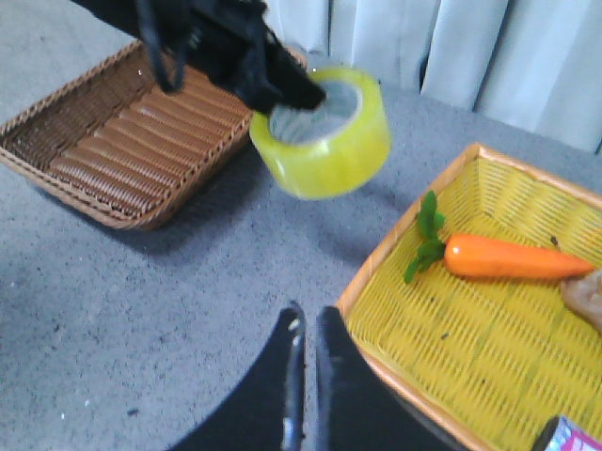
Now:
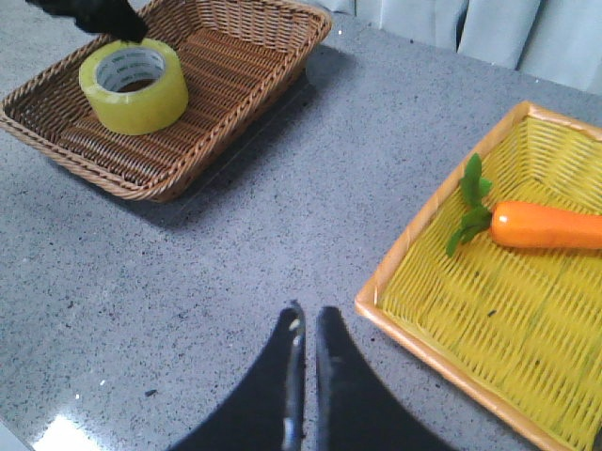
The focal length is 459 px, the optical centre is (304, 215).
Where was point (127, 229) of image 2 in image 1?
[112, 256]
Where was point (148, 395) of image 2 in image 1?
[130, 414]
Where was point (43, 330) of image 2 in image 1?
[30, 352]
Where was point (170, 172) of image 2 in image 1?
[157, 203]
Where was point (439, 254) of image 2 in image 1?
[399, 281]
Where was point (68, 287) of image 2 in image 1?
[54, 310]
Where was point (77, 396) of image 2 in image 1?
[63, 416]
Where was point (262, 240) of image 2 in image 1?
[239, 266]
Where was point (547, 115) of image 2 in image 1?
[495, 155]
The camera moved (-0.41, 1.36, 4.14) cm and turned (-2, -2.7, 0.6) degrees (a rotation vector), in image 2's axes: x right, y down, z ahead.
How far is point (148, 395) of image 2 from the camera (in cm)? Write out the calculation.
In image 1: (130, 414)
Lens distortion: small
Without the rotation = (130, 414) rotated by (2, 2.7, -0.6) degrees = (159, 394)
Shift in x = 159 - 148 = 11 px
Pixels from centre = 159 - 304 = -145 px
Depth = (focal length · move right - pixels from centre · move ahead) / shift = (459 · (-0.41) - (-145) · 4.14) / 11 = (-188.19 - (-600.3)) / 11 = 412.11 / 11 = 37.5 cm
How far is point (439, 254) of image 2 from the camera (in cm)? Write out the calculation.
In image 1: (399, 281)
Lens distortion: small
Without the rotation = (399, 281) rotated by (2, 2.7, -0.6) degrees = (422, 264)
Shift in x = 422 - 439 = -17 px
Pixels from centre = 422 - 304 = 118 px
Depth = (focal length · move right - pixels from centre · move ahead) / shift = (459 · (-0.41) - 118 · 4.14) / (-17) = (-188.19 - 488.52) / (-17) = -676.71 / (-17) = 39.8 cm
